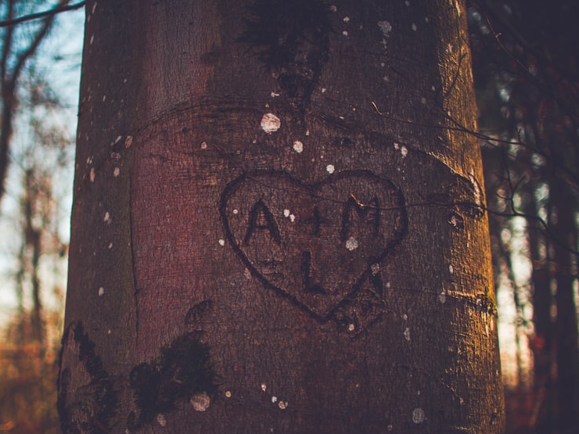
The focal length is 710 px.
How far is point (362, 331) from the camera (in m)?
0.679
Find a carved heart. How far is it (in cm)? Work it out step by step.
Location: (313, 232)
Edge pixels: (224, 229), (402, 235)
Apparent size = √((402 − 224)² + (235 − 229)²) = 178 px
Physical size ≈ 17.4 cm
Distance = focal length × physical size / apparent size = 710 × 17.4 / 178 = 69.4 cm
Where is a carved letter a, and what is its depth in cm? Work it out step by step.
Location: (261, 222)
Edge pixels: (253, 205), (278, 245)
Apparent size = √((278 − 253)² + (245 − 205)²) = 47 px
Physical size ≈ 4.6 cm
Distance = focal length × physical size / apparent size = 710 × 4.6 / 47 = 69.5 cm
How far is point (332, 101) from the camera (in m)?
0.724
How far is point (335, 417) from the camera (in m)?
0.659
